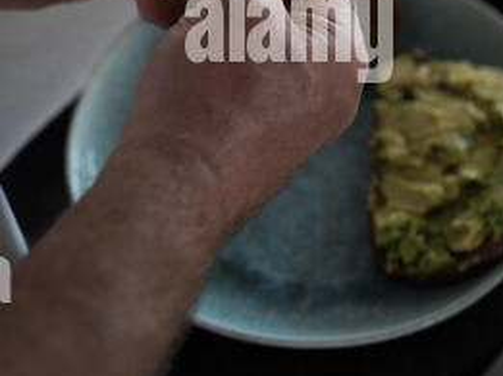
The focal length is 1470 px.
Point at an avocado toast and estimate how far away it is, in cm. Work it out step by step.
Location: (453, 168)
Edges: (432, 282), (473, 64)
Apparent size = sqrt((473 - 432)^2 + (282 - 64)^2) = 222 px
Real size: about 10.5 cm
Distance from the camera = focal length * real size / apparent size = 1470 * 10.5 / 222 = 69.5 cm
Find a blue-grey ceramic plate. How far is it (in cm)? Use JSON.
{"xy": [326, 199], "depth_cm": 73.0}
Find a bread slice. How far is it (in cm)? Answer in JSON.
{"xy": [461, 201], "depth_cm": 68.2}
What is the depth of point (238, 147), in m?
0.57
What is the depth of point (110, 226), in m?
0.54
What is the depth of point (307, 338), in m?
0.65
